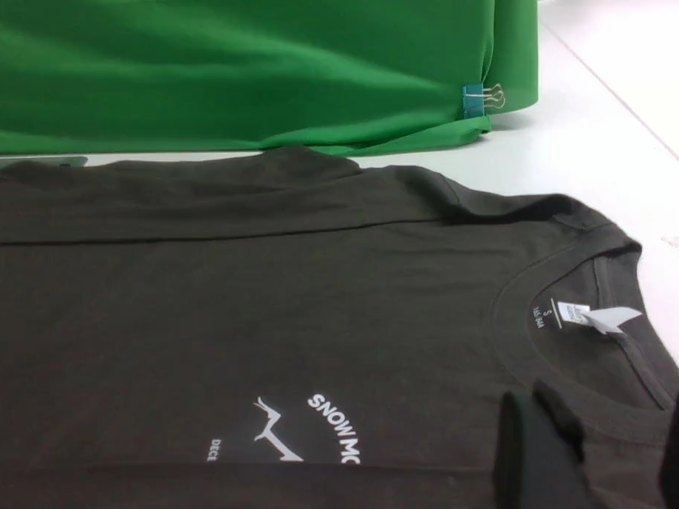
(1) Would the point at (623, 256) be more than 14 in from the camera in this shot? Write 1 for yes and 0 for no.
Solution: 1
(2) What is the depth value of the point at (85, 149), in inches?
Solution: 27.5 in.
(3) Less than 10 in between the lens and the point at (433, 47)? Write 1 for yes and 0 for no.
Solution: 0
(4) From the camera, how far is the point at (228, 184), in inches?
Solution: 23.2 in.
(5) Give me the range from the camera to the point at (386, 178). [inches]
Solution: 23.3 in.
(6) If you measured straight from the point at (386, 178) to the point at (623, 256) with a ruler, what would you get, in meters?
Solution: 0.212 m.
